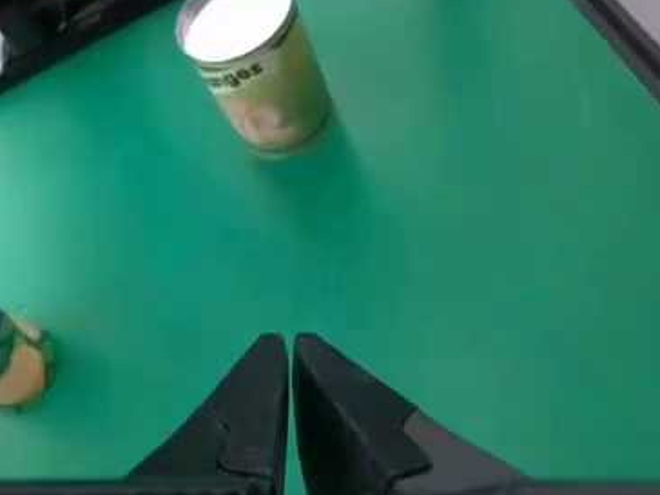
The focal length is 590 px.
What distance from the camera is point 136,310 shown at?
1.196 feet

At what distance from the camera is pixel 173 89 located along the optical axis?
0.44 meters

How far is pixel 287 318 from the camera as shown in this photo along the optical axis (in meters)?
0.34

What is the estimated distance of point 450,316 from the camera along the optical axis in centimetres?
32.0

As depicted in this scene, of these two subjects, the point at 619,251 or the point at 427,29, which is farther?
the point at 427,29

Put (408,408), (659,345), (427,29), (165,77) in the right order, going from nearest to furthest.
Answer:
1. (408,408)
2. (659,345)
3. (427,29)
4. (165,77)

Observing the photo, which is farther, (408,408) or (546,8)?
(546,8)

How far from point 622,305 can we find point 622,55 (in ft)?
0.49

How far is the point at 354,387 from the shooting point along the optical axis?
8.2 cm

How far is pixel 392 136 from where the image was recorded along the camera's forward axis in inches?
14.84

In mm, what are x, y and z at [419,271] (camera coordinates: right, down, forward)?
(48, 13, 334)

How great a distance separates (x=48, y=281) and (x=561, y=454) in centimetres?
32.8

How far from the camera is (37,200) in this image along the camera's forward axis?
1.400ft

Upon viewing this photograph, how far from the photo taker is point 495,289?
321mm

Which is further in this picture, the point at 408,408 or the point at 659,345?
the point at 659,345

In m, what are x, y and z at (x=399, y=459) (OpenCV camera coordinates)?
(0.007, 0.022, 0.063)

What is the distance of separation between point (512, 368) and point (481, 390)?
0.02m

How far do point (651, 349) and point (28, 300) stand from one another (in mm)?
370

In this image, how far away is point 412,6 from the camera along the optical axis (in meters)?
0.42

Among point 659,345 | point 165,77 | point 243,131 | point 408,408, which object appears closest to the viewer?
point 408,408

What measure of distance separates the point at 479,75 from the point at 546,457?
0.23 metres

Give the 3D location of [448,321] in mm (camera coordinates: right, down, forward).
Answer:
(60, 39, 319)

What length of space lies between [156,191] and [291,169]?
0.10 meters
